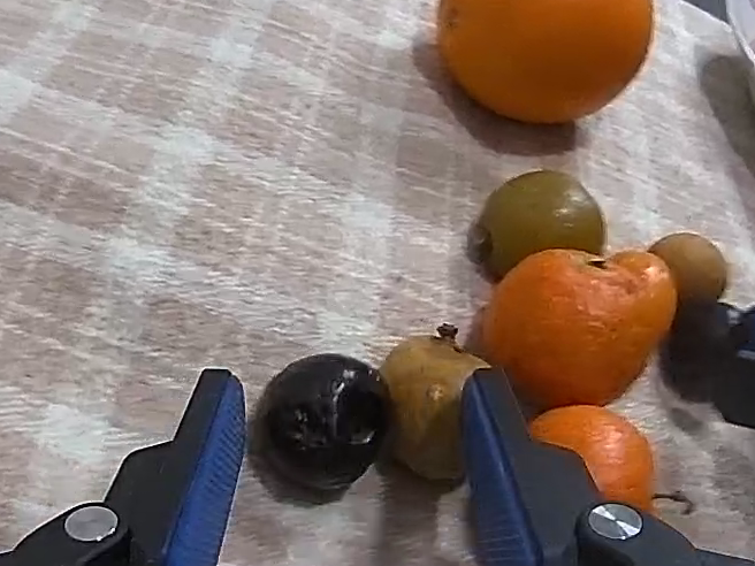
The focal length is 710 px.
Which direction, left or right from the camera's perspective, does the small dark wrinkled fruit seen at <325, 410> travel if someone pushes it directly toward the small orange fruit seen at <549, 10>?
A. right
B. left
A
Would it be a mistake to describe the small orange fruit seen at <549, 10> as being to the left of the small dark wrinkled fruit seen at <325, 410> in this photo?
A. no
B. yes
B
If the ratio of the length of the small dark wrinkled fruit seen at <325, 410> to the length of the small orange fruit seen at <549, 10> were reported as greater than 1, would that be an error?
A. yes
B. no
A
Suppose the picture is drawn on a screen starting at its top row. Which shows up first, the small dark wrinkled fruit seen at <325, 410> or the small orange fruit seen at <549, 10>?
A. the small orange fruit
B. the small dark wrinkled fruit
A
